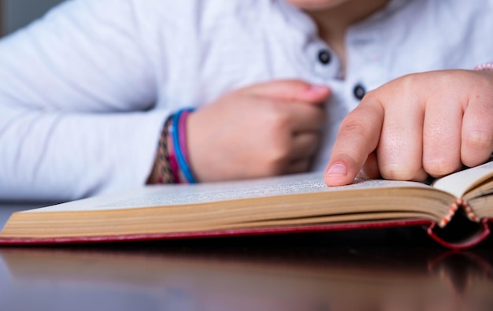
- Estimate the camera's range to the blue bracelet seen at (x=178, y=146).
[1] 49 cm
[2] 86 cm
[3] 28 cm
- [1] 49 cm
